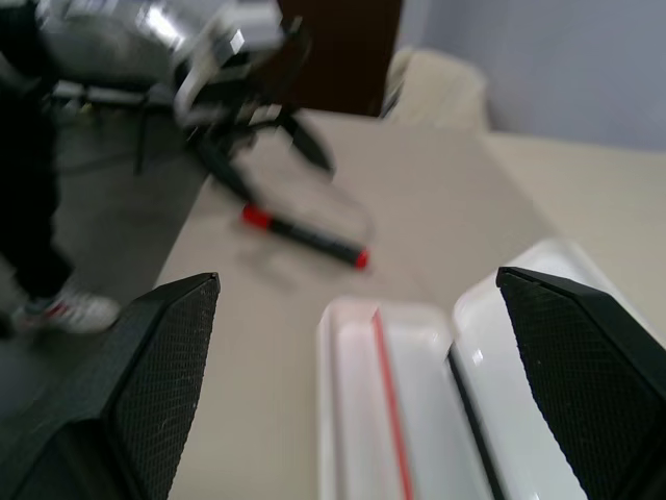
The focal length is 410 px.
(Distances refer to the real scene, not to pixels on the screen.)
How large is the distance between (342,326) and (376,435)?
0.076m

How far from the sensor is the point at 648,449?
5.7cm

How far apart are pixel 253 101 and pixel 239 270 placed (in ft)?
0.423

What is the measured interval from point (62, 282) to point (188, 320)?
1135 millimetres

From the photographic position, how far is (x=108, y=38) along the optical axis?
286 millimetres

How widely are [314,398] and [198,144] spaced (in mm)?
195

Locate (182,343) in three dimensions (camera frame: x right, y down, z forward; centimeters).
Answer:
(-2.8, 1.8, 7.8)

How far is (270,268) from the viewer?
13.02 inches

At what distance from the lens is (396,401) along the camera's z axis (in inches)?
9.60

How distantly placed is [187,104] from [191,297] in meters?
0.242

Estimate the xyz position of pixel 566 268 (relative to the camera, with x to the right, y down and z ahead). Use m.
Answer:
(0.139, 0.011, 0.235)

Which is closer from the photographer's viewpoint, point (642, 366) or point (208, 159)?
point (642, 366)

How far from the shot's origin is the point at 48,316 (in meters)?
1.004

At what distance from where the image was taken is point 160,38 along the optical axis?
0.291 m

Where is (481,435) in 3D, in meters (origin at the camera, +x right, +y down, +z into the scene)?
(0.084, 0.101, 0.221)

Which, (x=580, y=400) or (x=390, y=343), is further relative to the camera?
(x=390, y=343)

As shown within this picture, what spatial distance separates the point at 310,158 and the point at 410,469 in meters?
0.238

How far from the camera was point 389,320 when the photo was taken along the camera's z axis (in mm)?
283

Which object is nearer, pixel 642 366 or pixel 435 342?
pixel 642 366

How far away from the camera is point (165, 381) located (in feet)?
0.228

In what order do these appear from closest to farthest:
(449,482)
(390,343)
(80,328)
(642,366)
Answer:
1. (642,366)
2. (449,482)
3. (390,343)
4. (80,328)

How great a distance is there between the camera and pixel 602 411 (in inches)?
2.59

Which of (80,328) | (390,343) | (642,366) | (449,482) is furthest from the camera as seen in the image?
(80,328)
